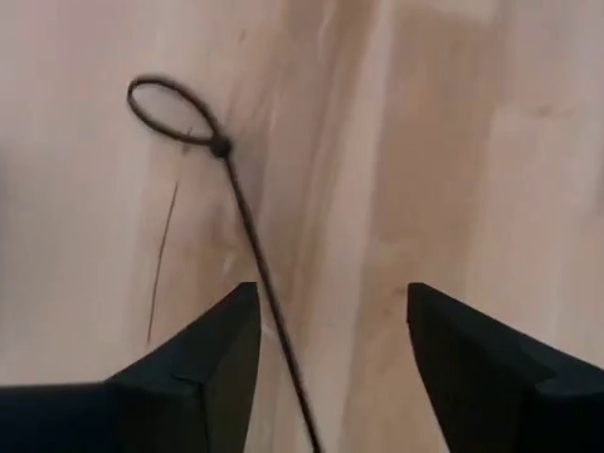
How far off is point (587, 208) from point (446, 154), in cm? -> 7.0 cm
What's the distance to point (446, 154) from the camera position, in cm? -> Roughly 17.3 cm from the viewpoint.
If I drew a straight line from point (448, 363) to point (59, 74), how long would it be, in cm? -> I get 16.4 cm.
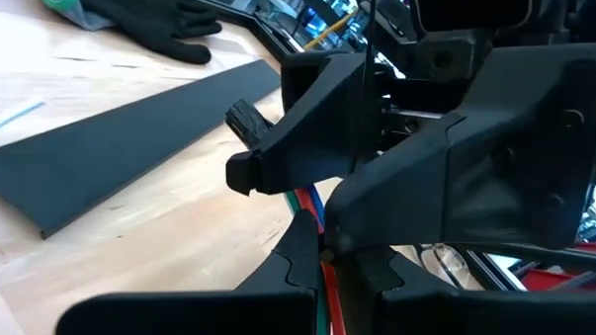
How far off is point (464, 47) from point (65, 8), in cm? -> 29.7 cm
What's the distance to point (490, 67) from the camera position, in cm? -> Roughly 9.3 cm from the viewpoint.
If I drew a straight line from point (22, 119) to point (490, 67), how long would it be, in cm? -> I get 23.9 cm.
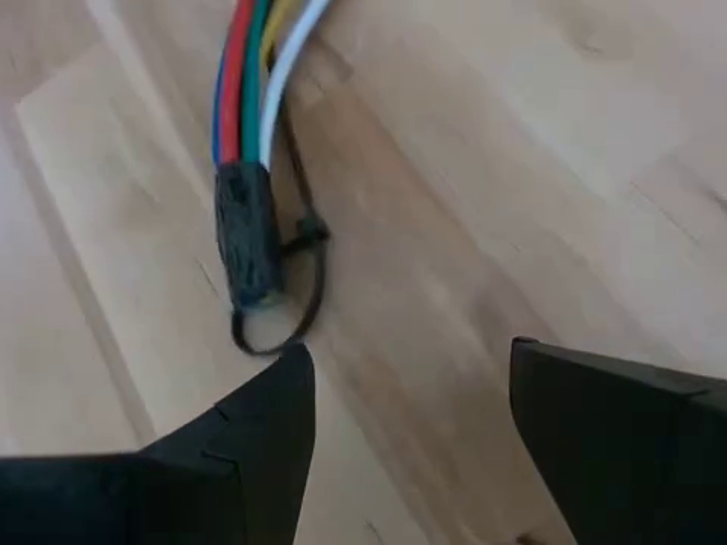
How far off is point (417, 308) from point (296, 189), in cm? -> 5.0 cm
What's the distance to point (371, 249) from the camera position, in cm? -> Roughly 13.3 cm from the viewpoint.
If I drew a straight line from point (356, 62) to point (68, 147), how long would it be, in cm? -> I get 10.4 cm.
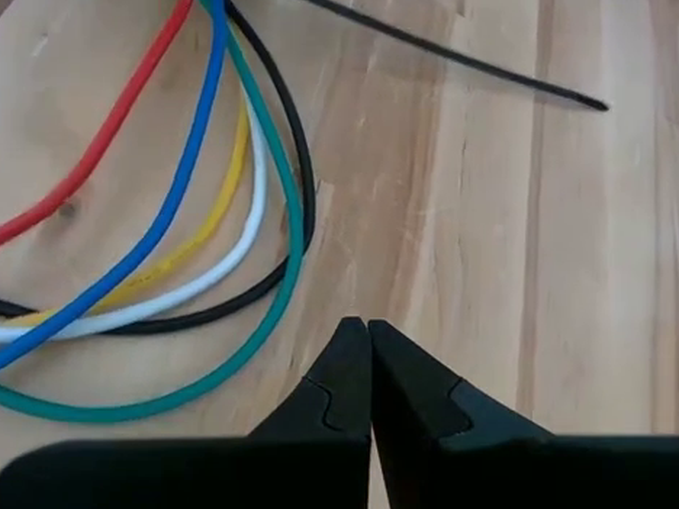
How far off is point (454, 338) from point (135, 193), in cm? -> 12.6 cm
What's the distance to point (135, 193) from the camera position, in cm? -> Roughly 15.8 cm from the viewpoint.
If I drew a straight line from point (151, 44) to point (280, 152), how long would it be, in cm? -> I get 6.6 cm.
